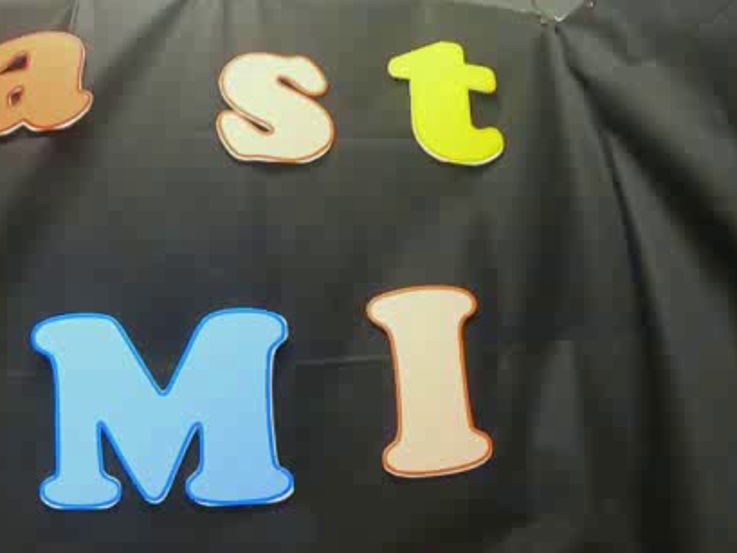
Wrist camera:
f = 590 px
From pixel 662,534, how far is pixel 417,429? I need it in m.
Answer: I get 0.443 m.
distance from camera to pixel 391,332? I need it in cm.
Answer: It's 79.5 cm away.
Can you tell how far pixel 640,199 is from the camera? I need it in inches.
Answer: Pixel 640,199 sits about 33.5 in away.
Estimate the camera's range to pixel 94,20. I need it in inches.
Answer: It's 31.3 in away.
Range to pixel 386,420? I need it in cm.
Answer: Pixel 386,420 sits about 76.2 cm away.
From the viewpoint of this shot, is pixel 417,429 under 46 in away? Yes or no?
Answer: Yes
